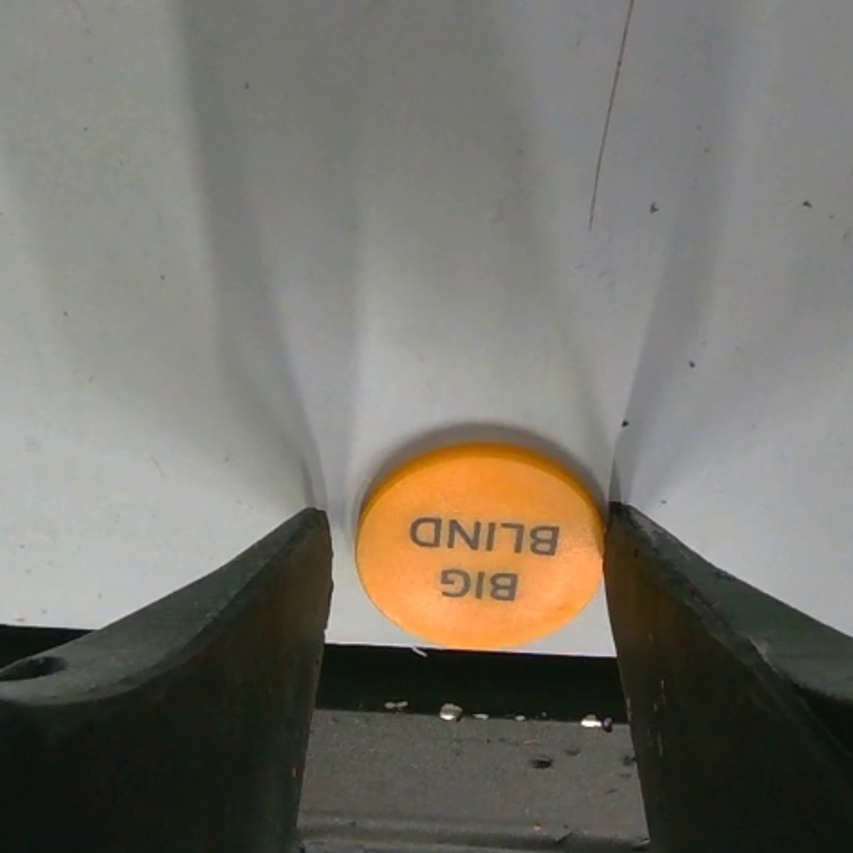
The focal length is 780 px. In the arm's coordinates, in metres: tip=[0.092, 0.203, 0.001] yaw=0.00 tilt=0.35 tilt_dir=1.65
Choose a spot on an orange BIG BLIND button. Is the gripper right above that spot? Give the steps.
Orange BIG BLIND button: pixel (480, 540)
Going straight down, the gripper lands at: (465, 525)
Offset right in the picture ≈ 0.003 m
Offset up in the picture ≈ 0.002 m
Picture right, in the arm's axes = (cos(yaw), sin(yaw)) = (cos(0.00), sin(0.00)) = (1.000, 0.000)
Picture up, in the arm's axes = (-sin(yaw), cos(yaw)) = (0.000, 1.000)
Move = offset right × picture right + offset up × picture up = 0.003 × (1.000, 0.000) + 0.002 × (0.000, 1.000) = (0.003, 0.002) m
Goal = tip + move = (0.092, 0.203) + (0.003, 0.002) = (0.095, 0.205) m
Length of the move = √(0.003² + 0.002²) = 0.004 m
Lined up (within 0.02 m)? 0.004 < 0.02, so yes
